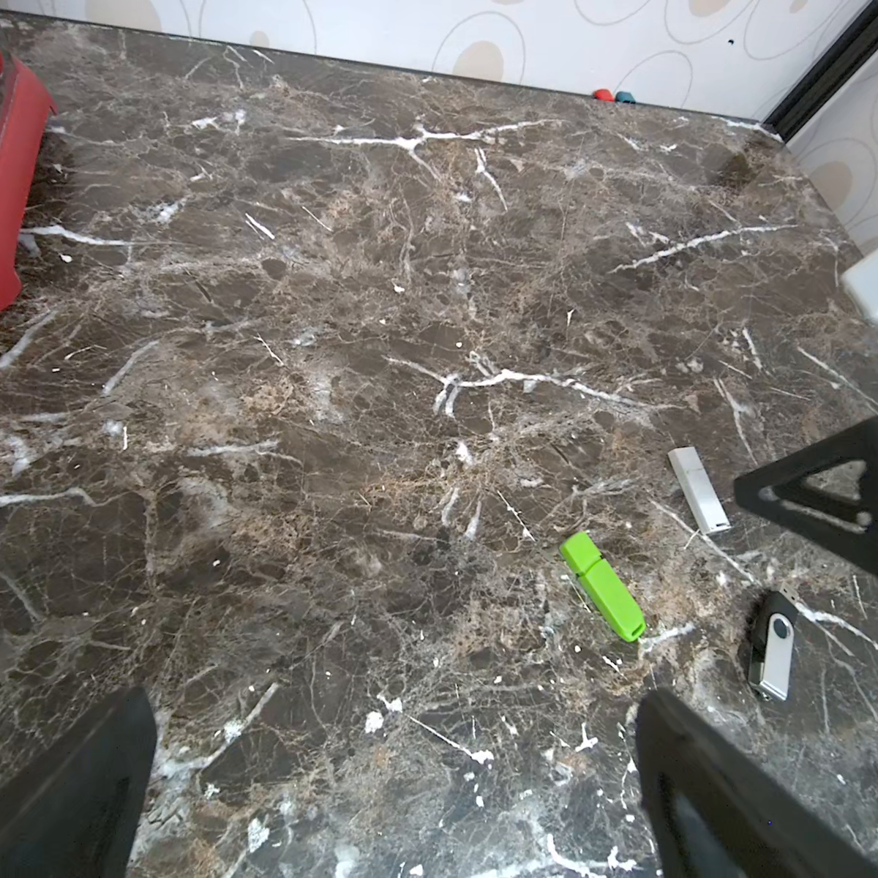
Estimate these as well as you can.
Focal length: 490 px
From the fingertips, the distance to the black drive @ column 772, row 646 comes to 30.8 centimeters.
Taken left-right from the claw, the green drive @ column 602, row 585 is located 12.3 centimeters right.
Depth-wise, along the approach, the green drive @ column 602, row 585 lies in front of the fingers by 15.4 centimeters.
